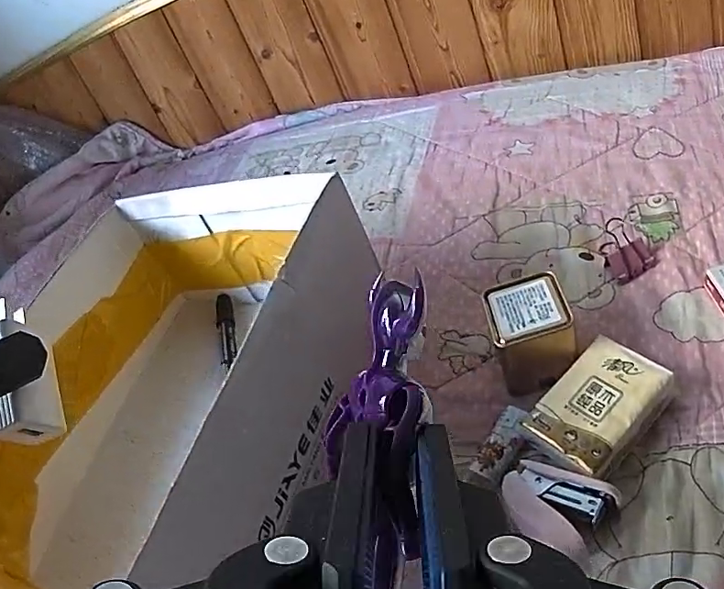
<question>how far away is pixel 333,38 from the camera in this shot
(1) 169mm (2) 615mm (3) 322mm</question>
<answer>(2) 615mm</answer>
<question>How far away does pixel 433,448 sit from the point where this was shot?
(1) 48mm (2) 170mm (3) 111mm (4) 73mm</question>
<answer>(3) 111mm</answer>
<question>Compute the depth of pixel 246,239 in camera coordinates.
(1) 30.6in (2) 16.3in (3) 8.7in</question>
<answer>(2) 16.3in</answer>
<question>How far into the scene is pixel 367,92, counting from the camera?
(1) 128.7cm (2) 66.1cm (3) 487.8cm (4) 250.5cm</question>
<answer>(2) 66.1cm</answer>
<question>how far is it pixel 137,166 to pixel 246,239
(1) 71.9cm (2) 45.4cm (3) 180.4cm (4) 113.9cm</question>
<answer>(2) 45.4cm</answer>
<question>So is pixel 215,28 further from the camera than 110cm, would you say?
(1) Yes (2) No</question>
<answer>(2) No</answer>
